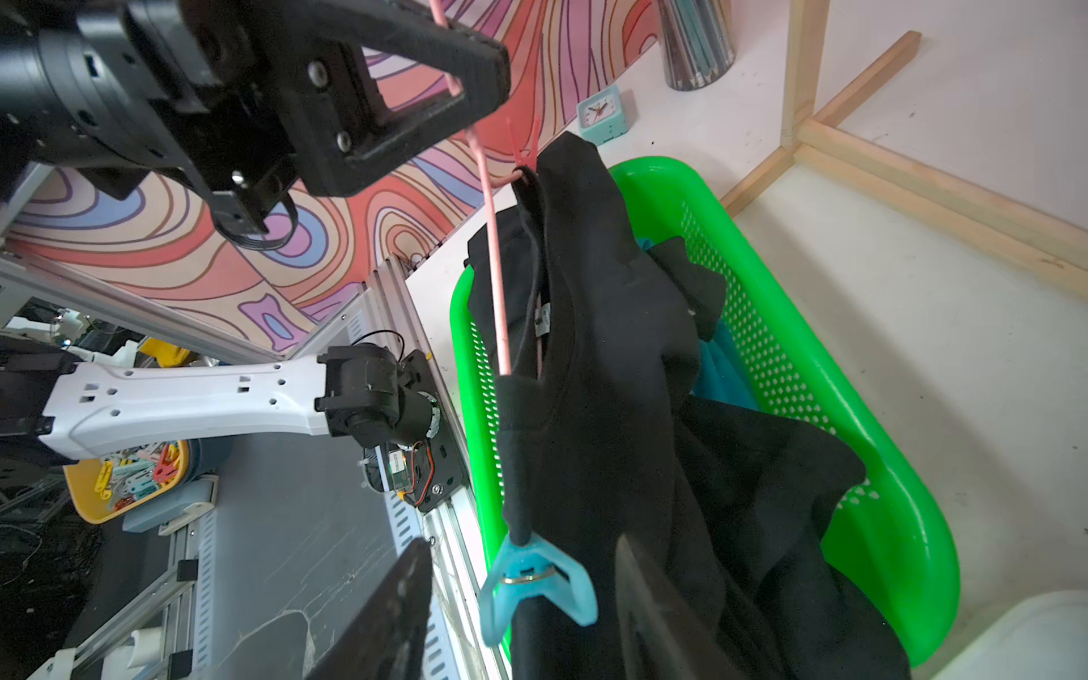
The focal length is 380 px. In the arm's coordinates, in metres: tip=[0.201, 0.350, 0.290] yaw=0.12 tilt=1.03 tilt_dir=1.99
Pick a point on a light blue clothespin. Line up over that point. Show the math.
Light blue clothespin: at (527, 568)
Spot straight below the gripper: (589, 560)
Error right in the image ≈ -0.018 m
Error up in the image ≈ -0.003 m
Image right, in the arm's axes = (cos(yaw), sin(yaw)) = (cos(0.12), sin(0.12)) = (0.993, 0.120)
Image up, in the arm's axes = (-sin(yaw), cos(yaw)) = (-0.120, 0.993)
Move = error right × image right + error up × image up = -0.018 × (0.993, 0.120) + (-0.003) × (-0.120, 0.993) = (-0.018, -0.005) m
Target = tip + move = (0.201, 0.350) + (-0.018, -0.005) = (0.183, 0.345) m
Distance to move = √((-0.018)² + (-0.005)²) = 0.019 m
Lined up before moving (within 0.02 m)? 0.019 < 0.02, so yes
